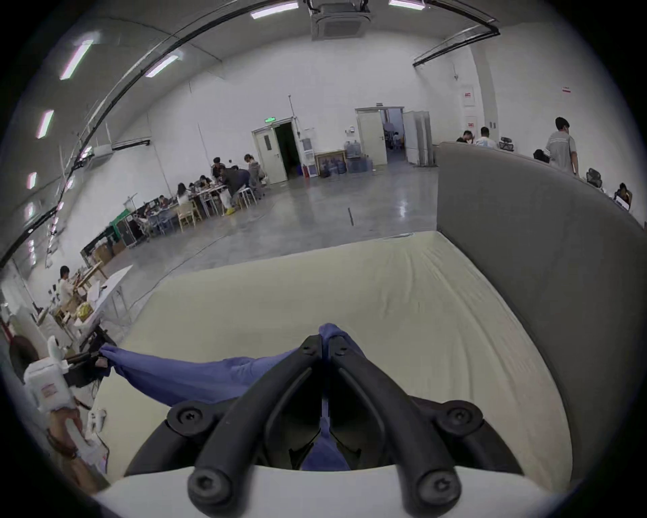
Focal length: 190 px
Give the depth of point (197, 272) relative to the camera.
~1.1 m
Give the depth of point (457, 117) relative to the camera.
~4.9 m
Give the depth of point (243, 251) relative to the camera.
~2.5 m
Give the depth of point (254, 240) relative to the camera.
~2.7 m
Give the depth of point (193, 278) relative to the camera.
~1.1 m
